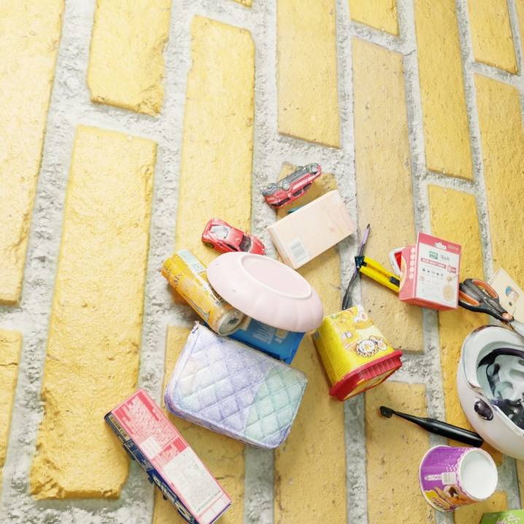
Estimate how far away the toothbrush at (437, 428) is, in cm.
117.4
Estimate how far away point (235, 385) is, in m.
0.96
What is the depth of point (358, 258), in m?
1.21
